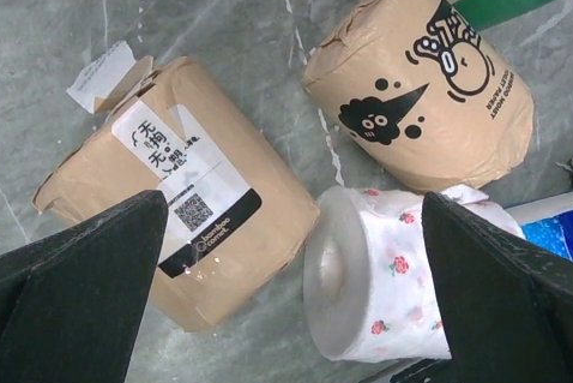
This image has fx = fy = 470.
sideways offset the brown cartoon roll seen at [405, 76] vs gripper right by 52 millimeters
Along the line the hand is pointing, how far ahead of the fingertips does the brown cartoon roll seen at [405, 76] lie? approx. 124 millimeters
